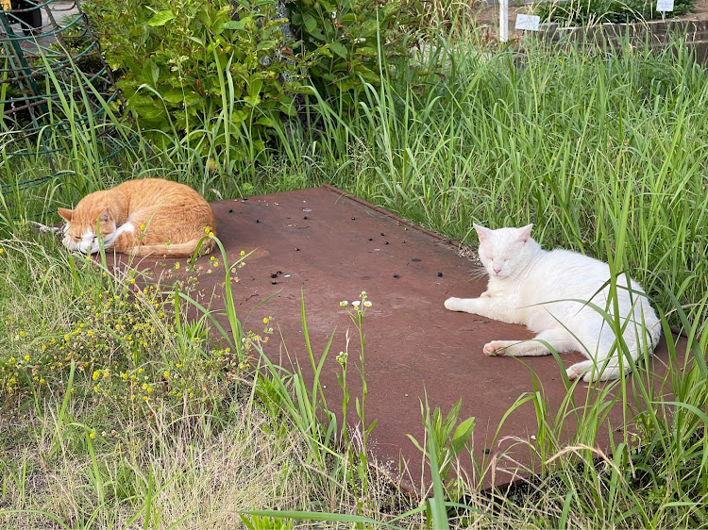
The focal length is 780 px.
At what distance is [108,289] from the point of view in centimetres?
342

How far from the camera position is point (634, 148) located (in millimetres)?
4062

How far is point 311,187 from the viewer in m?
5.07

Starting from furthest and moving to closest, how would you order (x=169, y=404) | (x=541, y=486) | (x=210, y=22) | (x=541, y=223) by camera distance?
(x=210, y=22)
(x=541, y=223)
(x=169, y=404)
(x=541, y=486)

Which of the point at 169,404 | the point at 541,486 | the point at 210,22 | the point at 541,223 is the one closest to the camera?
the point at 541,486

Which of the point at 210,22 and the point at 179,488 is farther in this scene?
the point at 210,22

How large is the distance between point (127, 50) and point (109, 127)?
2.25ft

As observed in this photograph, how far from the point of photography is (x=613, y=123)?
472 cm

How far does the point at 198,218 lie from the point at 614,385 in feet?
7.39

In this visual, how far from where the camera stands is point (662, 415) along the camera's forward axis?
2.46 metres

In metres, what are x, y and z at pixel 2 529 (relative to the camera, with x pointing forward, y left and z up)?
(2.27, 1.03, -0.78)

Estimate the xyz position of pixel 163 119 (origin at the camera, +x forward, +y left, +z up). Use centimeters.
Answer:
(493, 121, 93)

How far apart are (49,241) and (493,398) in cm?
252

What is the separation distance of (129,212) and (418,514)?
99.2 inches

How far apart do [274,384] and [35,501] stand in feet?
2.65

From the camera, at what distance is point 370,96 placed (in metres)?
5.15

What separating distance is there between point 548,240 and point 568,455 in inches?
74.0

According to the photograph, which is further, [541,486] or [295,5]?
[295,5]

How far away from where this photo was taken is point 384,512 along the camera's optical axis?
7.34 feet

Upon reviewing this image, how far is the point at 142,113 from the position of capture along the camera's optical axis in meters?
4.81

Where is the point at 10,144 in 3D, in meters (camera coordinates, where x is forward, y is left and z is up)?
(5.32, 2.36, 0.83)

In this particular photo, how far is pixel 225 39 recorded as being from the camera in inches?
187

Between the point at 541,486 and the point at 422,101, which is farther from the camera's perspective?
the point at 422,101
